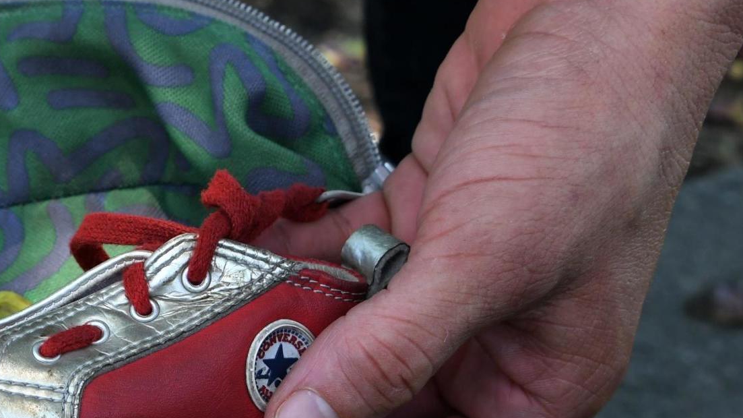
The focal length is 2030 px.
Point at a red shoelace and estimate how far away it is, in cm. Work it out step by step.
Pixel: (153, 233)
Edges: (37, 350), (318, 188)
Apparent size = √((318 − 37)² + (350 − 188)²) = 324 px
Real size ≈ 7.2 cm
Distance from the camera = focal length × real size ÷ apparent size = 2030 × 7.2 ÷ 324 = 45.1 cm
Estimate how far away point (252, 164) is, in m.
0.470
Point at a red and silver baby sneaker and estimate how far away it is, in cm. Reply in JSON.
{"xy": [124, 360], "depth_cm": 43.4}
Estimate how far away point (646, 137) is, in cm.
43.5
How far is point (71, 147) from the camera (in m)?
0.479
